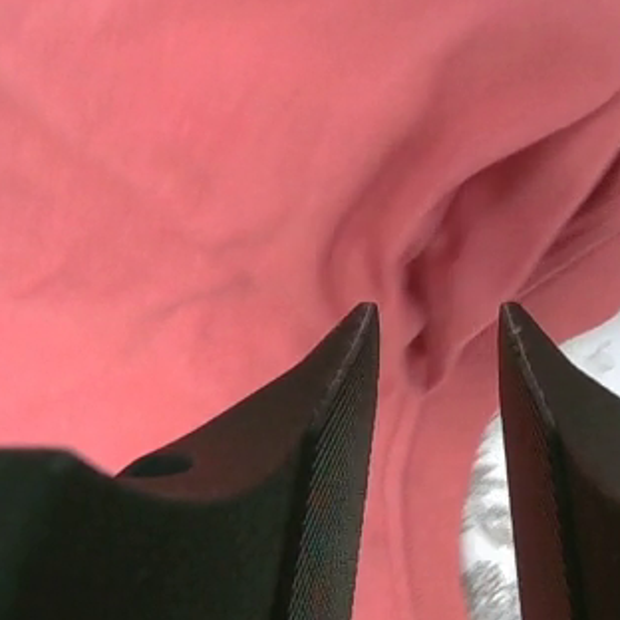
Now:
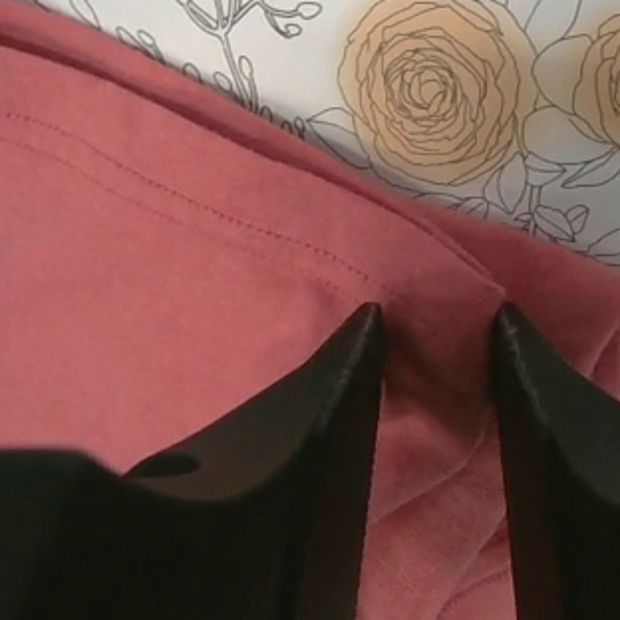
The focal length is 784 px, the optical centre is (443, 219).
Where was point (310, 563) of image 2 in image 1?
on the gripper
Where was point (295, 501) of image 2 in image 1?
on the gripper
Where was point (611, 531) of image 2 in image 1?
on the gripper
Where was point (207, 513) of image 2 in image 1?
on the gripper
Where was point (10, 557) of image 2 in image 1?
on the gripper
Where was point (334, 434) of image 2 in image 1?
on the gripper
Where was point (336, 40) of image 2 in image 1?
out of view
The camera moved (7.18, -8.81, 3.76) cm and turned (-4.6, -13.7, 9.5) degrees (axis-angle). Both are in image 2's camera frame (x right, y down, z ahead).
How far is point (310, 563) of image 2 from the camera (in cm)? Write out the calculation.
Same point in image 1: it moves with the camera, so can't triangulate
Depth ≈ 7.1 cm
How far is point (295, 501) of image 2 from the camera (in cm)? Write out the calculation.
Same point in image 1: it moves with the camera, so can't triangulate
Depth ≈ 6.6 cm
